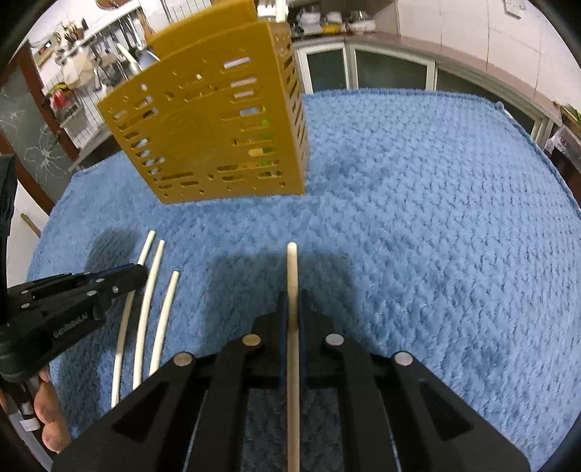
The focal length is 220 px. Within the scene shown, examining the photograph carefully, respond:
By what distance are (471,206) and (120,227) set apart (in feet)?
1.150

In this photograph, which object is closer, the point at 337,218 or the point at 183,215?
the point at 337,218

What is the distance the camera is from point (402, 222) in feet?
0.470

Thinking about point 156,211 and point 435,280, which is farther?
point 156,211

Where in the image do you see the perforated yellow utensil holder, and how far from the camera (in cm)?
[217,127], 13.0 cm

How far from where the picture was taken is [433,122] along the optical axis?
209mm

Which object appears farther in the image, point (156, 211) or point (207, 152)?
point (156, 211)

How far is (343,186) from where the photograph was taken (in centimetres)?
17.1

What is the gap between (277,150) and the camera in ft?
0.469

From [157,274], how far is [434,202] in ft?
0.744

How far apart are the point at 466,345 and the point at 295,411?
0.338 feet

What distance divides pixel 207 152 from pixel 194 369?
141 millimetres

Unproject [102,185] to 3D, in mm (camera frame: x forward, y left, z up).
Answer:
(290, 344, 97)

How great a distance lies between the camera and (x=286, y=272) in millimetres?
139

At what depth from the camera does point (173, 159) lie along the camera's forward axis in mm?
155

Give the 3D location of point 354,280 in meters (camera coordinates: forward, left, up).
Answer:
(0.128, -0.038, -0.025)

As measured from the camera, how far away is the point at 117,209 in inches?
8.92

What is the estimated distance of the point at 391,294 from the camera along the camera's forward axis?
0.387ft
